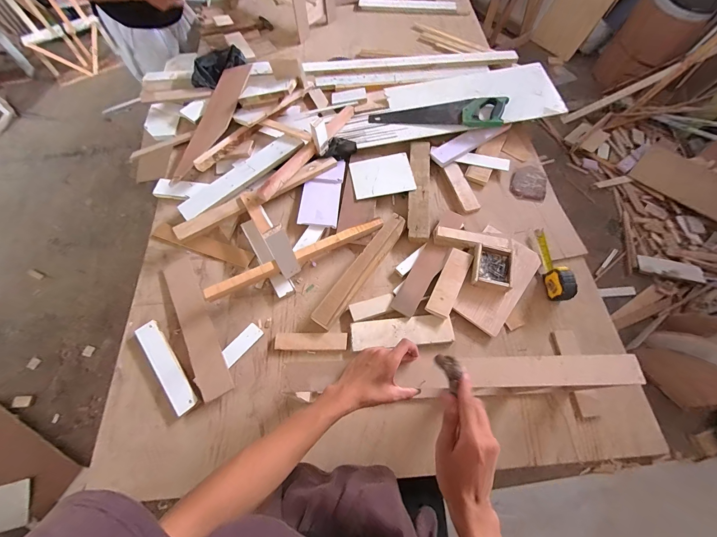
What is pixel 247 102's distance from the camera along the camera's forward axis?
1.024m

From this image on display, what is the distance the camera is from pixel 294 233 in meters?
0.894

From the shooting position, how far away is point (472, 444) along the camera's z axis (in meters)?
0.357

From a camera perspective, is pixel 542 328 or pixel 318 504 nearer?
pixel 318 504

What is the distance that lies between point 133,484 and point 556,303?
1.052 m

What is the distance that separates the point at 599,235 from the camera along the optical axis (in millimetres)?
1740

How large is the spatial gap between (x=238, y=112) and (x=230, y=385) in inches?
33.64

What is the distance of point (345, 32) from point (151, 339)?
1.461 metres

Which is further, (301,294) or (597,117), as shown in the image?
(597,117)

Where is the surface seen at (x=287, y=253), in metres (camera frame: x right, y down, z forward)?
(-0.174, -0.036, 0.768)

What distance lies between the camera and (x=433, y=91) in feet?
3.473

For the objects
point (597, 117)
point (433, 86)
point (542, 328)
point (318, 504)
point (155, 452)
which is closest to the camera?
point (318, 504)

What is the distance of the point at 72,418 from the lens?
132.2 cm

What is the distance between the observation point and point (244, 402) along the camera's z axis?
27.42 inches

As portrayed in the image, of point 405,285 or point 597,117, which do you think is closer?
point 405,285

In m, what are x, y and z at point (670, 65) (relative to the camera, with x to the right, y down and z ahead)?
(1.925, -1.253, 1.924)

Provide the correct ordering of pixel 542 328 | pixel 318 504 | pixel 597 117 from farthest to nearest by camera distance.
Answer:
pixel 597 117
pixel 542 328
pixel 318 504

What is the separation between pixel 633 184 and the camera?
5.939 feet

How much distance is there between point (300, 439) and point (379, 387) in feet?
0.443

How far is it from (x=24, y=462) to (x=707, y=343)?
2817 mm

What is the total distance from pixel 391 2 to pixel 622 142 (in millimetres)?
1622

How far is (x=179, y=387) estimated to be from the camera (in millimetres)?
694

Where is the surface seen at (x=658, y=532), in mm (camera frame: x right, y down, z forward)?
(1022, 903, 1049)
